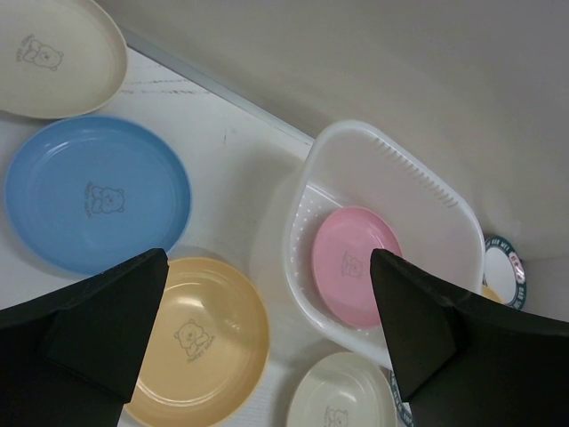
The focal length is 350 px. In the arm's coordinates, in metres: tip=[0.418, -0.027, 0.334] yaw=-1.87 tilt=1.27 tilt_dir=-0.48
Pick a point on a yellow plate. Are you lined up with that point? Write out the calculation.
Yellow plate: at (206, 355)
Where the gripper would land if lowered straight down: (148, 309)
Offset right in the picture ≈ 0.076 m
Offset up in the picture ≈ -0.053 m
Picture right, in the arm's axes = (cos(yaw), sin(yaw)) = (cos(-1.87), sin(-1.87)) = (-0.295, -0.956)
Picture up, in the arm's axes = (-sin(yaw), cos(yaw)) = (0.956, -0.295)
Move = offset right × picture right + offset up × picture up = 0.076 × (-0.295, -0.956) + (-0.053) × (0.956, -0.295) = (-0.073, -0.057) m
New position = tip + move = (0.418, -0.027) + (-0.073, -0.057) = (0.345, -0.084) m
Distance to move = √((-0.073)² + (-0.057)²) = 0.093 m
Lined up (within 0.02 m)? 0.093 ≥ 0.02, so no
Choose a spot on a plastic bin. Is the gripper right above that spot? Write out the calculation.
Plastic bin: at (354, 166)
Where the gripper would land if lowered straight down: (148, 309)
Offset right in the picture ≈ 0.263 m
Offset up in the picture ≈ 0.216 m
Picture right, in the arm's axes = (cos(yaw), sin(yaw)) = (cos(-1.87), sin(-1.87)) = (-0.295, -0.956)
Picture up, in the arm's axes = (-sin(yaw), cos(yaw)) = (0.956, -0.295)
Move = offset right × picture right + offset up × picture up = 0.263 × (-0.295, -0.956) + 0.216 × (0.956, -0.295) = (0.129, -0.315) m
New position = tip + move = (0.418, -0.027) + (0.129, -0.315) = (0.547, -0.342) m
Distance to move = √(0.129² + (-0.315)²) = 0.340 m
Lined up (within 0.02 m)? 0.340 ≥ 0.02, so no
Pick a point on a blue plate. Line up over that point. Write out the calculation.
Blue plate: at (98, 191)
Where the gripper would land if lowered straight down: (148, 309)
Offset right in the picture ≈ -0.074 m
Offset up in the picture ≈ 0.135 m
Picture right, in the arm's axes = (cos(yaw), sin(yaw)) = (cos(-1.87), sin(-1.87)) = (-0.295, -0.956)
Picture up, in the arm's axes = (-sin(yaw), cos(yaw)) = (0.956, -0.295)
Move = offset right × picture right + offset up × picture up = -0.074 × (-0.295, -0.956) + 0.135 × (0.956, -0.295) = (0.151, 0.031) m
New position = tip + move = (0.418, -0.027) + (0.151, 0.031) = (0.569, 0.004) m
Distance to move = √(0.151² + 0.031²) = 0.154 m
Lined up to begin with (within 0.02 m)? 0.154 ≥ 0.02, so no
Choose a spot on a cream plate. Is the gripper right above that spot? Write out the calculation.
Cream plate: at (64, 61)
Where the gripper would land if lowered straight down: (148, 309)
Offset right in the picture ≈ -0.138 m
Offset up in the picture ≈ 0.297 m
Picture right, in the arm's axes = (cos(yaw), sin(yaw)) = (cos(-1.87), sin(-1.87)) = (-0.295, -0.956)
Picture up, in the arm's axes = (-sin(yaw), cos(yaw)) = (0.956, -0.295)
Move = offset right × picture right + offset up × picture up = -0.138 × (-0.295, -0.956) + 0.297 × (0.956, -0.295) = (0.325, 0.044) m
New position = tip + move = (0.418, -0.027) + (0.325, 0.044) = (0.743, 0.017) m
Distance to move = √(0.325² + 0.044²) = 0.328 m
Lined up (within 0.02 m)? 0.328 ≥ 0.02, so no
